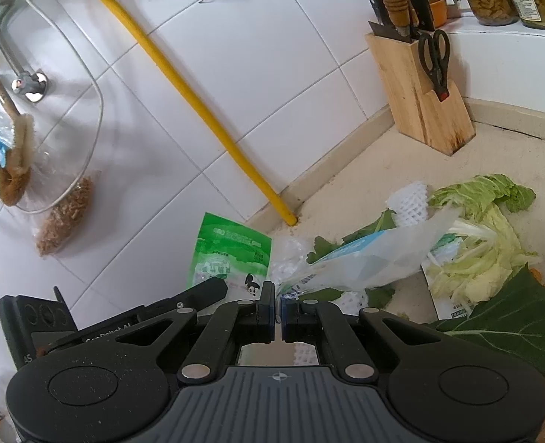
Along the camera's viewing axis, point (405, 82) is 14 inches out.
The offset in depth of point (518, 209) relative to point (401, 346) is 7 inches.
The distance between the camera and point (388, 73) comes out to 15 inches.
